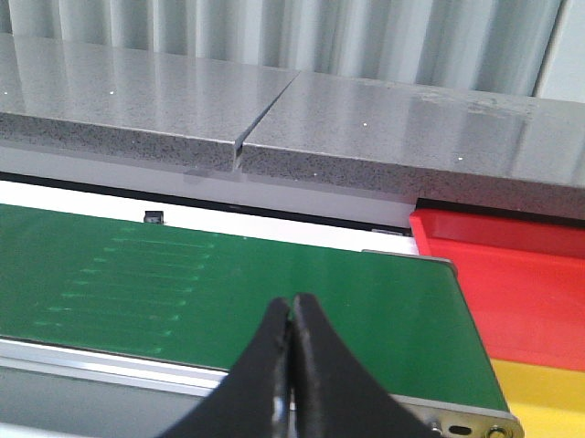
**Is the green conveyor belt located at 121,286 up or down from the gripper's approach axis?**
It's down in the gripper's frame.

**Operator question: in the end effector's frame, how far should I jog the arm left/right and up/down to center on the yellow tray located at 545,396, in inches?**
Move 7.1 inches right and 6.8 inches down.

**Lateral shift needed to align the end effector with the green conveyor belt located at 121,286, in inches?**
It comes to 4.7 inches left.

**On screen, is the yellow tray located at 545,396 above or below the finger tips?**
In the picture, the yellow tray located at 545,396 is below the finger tips.

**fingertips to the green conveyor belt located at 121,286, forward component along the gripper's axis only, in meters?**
The green conveyor belt located at 121,286: 0.170 meters.

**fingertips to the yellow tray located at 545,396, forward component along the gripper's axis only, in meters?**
Something like 0.164 meters.

